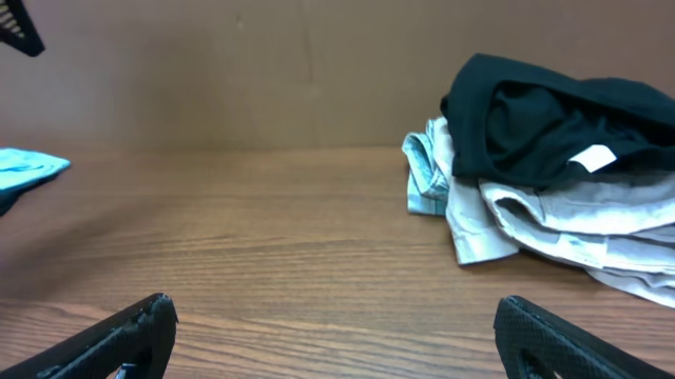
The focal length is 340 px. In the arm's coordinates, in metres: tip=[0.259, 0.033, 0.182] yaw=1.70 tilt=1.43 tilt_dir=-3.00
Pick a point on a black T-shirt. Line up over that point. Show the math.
Black T-shirt: pixel (548, 117)
Going straight down, the gripper lands: below the image
Error right in the image ~ 0.208 m
Error up in the image ~ 0.263 m
Image right, in the arm's axes = (cos(yaw), sin(yaw)) = (cos(1.70), sin(1.70)) = (-0.129, 0.992)
Image up, in the arm's axes = (-sin(yaw), cos(yaw)) = (-0.992, -0.129)
Move = error right * image right + error up * image up = 0.208 * (-0.129, 0.992) + 0.263 * (-0.992, -0.129) = (-0.288, 0.172) m
New position = tip + move = (0.259, 0.033) + (-0.288, 0.172) = (-0.029, 0.205) m
Length of the move = sqrt((-0.288)**2 + 0.172**2) = 0.335 m
Already lined up (within 0.02 m)? 0.335 >= 0.02, so no
